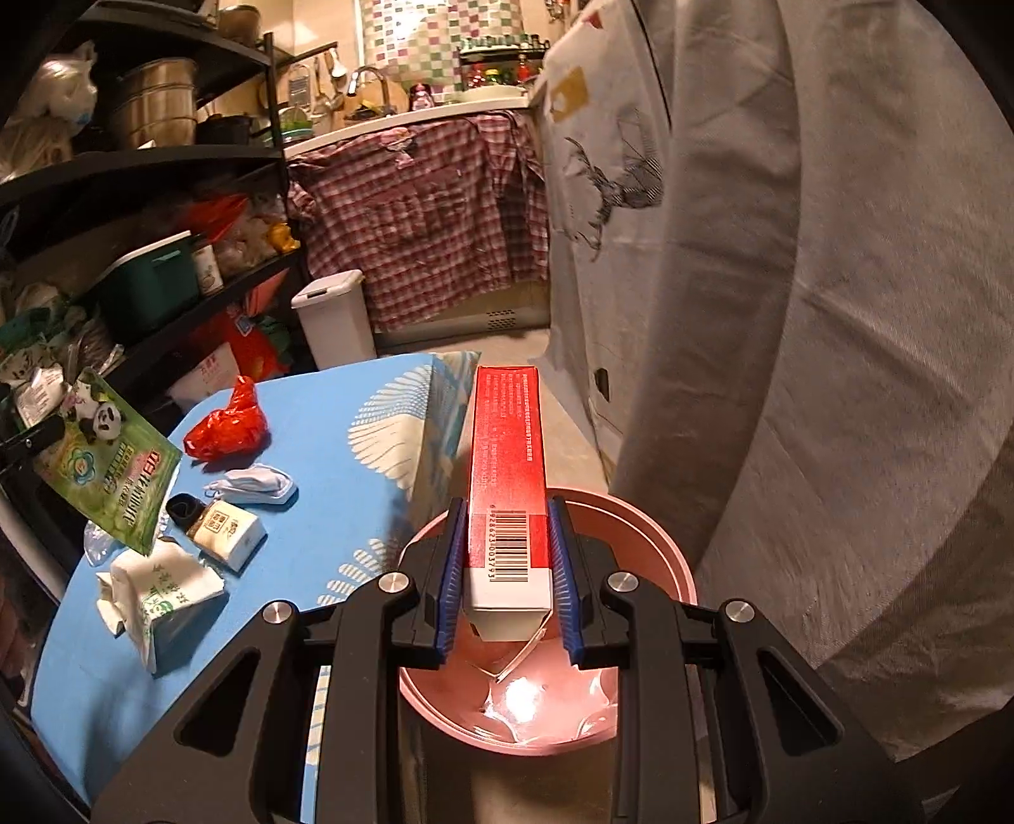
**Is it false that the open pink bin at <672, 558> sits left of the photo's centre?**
yes

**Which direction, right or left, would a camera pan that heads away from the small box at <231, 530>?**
right

